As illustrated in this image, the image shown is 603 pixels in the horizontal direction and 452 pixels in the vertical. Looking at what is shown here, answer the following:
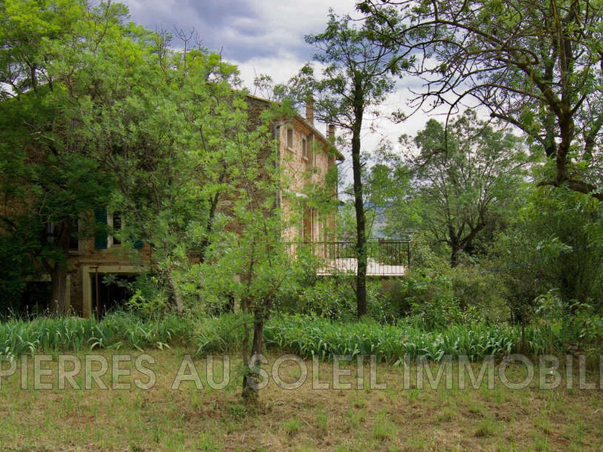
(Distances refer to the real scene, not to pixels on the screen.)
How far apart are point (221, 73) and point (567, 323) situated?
31.0 feet

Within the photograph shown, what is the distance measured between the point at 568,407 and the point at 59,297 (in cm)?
1388

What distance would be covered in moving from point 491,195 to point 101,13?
1327 cm

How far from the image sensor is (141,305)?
1007 cm

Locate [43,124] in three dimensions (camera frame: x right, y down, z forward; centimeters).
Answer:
(-654, -258, 1442)

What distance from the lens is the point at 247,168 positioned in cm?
673

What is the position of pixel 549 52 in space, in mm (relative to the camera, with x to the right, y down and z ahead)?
(3381, -2370, 7517)

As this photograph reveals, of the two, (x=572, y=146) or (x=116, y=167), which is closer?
(x=572, y=146)

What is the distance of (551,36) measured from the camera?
4.21m

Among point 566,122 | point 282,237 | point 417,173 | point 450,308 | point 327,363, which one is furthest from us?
point 417,173

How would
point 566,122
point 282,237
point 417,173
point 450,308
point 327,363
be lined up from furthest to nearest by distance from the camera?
point 417,173, point 450,308, point 327,363, point 282,237, point 566,122

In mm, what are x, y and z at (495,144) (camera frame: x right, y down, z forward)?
(6988, -2931, 19919)

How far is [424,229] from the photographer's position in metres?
21.3

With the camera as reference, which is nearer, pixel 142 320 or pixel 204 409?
pixel 204 409

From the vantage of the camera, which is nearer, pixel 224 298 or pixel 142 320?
pixel 224 298

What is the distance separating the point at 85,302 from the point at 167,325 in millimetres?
8596

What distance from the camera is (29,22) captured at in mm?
13989

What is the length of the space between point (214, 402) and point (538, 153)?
175 inches

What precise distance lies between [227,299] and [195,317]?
377 cm

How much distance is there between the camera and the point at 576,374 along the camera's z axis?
743cm

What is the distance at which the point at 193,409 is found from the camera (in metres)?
6.26

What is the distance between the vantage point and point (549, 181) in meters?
4.06

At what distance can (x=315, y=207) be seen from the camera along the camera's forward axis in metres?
9.38
